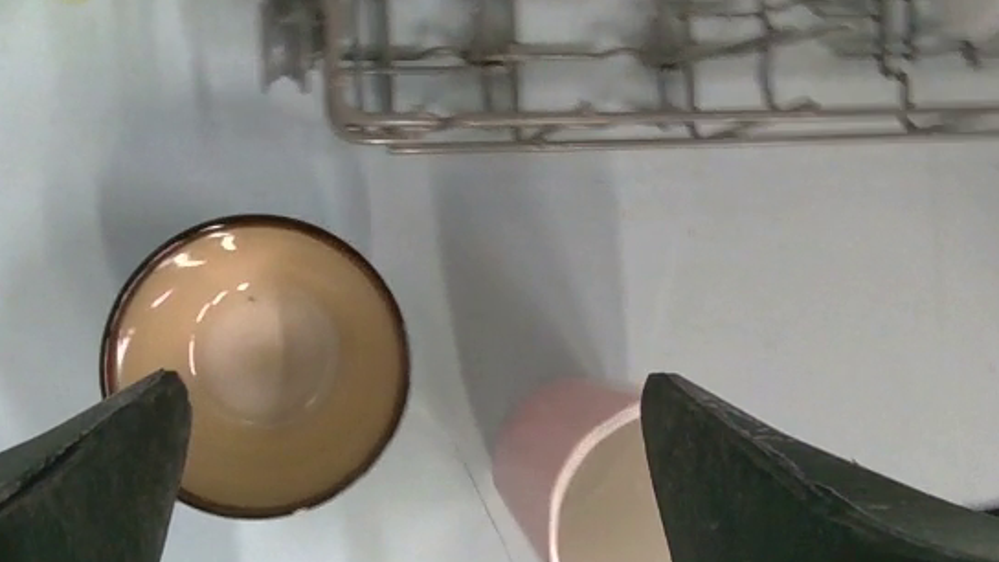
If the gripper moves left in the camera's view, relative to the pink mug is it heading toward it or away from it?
away from it
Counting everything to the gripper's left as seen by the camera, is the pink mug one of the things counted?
no
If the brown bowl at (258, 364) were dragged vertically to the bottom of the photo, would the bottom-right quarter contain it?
no
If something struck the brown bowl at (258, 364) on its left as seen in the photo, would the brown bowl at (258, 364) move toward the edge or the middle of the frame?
the middle
